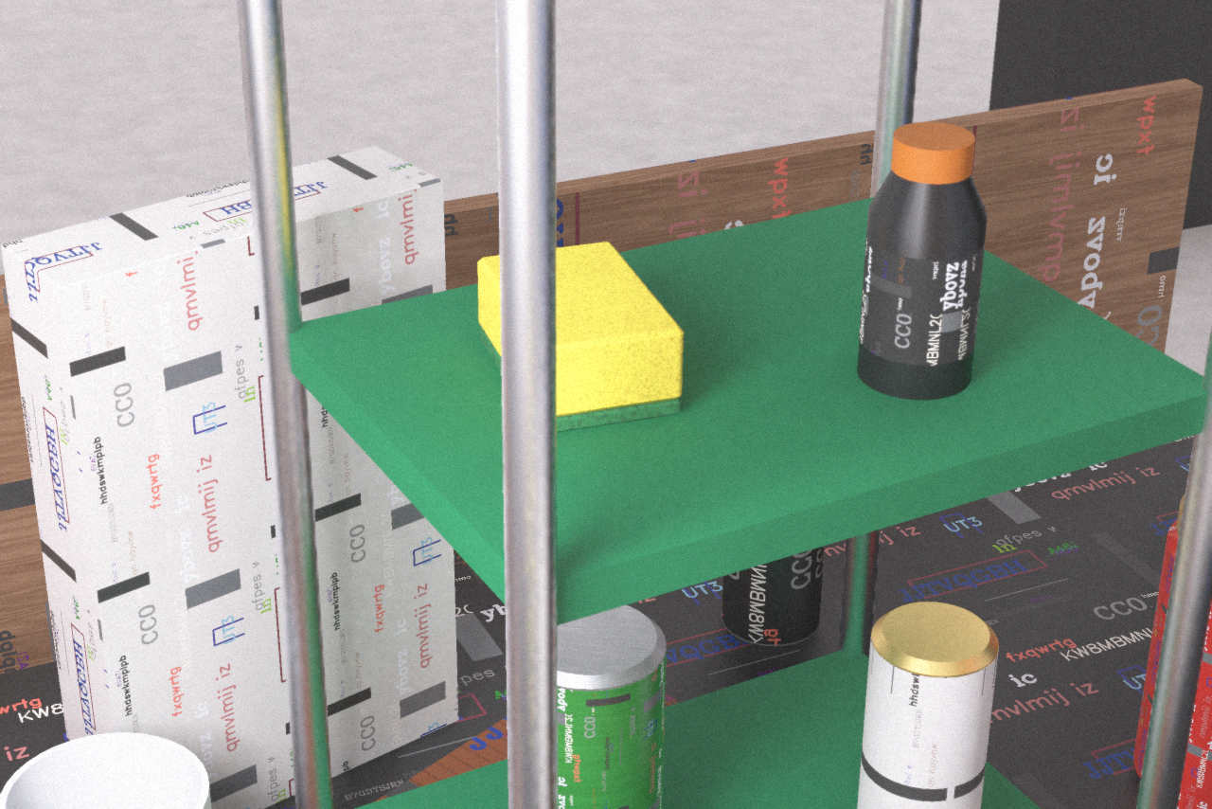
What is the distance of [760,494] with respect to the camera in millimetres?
760

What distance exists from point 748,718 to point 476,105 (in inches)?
127.21

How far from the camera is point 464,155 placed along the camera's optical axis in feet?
12.997

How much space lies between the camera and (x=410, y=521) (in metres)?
1.021

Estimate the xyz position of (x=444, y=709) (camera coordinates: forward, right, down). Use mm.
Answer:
(1084, -81, 154)

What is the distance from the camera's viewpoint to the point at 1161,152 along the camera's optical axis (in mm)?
1552

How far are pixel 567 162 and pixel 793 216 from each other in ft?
9.780

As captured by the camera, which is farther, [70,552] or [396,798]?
[396,798]

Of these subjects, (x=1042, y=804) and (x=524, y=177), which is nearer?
(x=524, y=177)

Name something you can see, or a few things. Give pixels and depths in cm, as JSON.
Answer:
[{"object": "sponge", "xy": [599, 339], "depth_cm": 78.7}, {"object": "bottle", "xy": [923, 267], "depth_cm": 79.8}]

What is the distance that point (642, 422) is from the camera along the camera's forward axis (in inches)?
31.75

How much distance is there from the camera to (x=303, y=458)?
0.898 metres

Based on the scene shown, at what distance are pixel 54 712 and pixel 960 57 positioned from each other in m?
3.639

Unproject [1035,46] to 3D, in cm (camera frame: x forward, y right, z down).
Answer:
(344.8, 68.9, -57.3)

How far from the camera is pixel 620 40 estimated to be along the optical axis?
14.952ft

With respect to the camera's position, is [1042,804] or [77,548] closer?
[77,548]

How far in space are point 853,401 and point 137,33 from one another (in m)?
3.980

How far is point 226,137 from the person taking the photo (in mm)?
4032
